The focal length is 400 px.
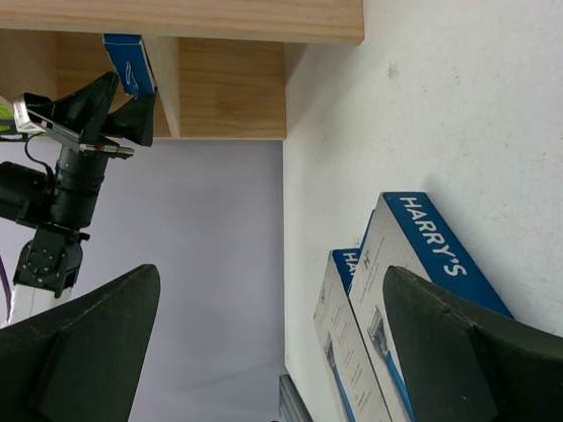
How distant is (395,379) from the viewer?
10.22 inches

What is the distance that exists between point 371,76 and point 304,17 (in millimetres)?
86

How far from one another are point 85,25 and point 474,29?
12.34 inches

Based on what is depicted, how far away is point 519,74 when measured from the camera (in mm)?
202

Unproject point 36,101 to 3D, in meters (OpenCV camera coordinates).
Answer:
(-0.294, -0.131, 0.469)

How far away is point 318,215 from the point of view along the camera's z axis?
561 millimetres

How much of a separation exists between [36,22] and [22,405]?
0.376 m

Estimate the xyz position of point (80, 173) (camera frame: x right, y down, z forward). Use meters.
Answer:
(-0.246, -0.045, 0.481)

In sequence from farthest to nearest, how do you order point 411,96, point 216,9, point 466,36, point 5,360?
point 216,9 → point 411,96 → point 466,36 → point 5,360

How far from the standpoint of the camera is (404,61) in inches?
12.51

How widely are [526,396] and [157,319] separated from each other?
81.8cm

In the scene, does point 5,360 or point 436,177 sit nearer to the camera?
point 5,360

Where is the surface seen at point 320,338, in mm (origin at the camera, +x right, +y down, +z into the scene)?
(42, 140, 439)

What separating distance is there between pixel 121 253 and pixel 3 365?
77.8cm

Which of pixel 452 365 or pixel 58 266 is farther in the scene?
pixel 58 266

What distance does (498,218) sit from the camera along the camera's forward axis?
0.712ft

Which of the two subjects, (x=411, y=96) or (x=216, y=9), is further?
(x=216, y=9)

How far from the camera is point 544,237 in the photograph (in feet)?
0.615

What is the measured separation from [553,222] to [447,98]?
11.1cm

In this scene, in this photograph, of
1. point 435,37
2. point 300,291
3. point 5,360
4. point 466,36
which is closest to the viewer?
point 5,360

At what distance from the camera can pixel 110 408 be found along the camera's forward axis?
103mm

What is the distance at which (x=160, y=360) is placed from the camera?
0.806 m

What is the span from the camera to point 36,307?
478mm
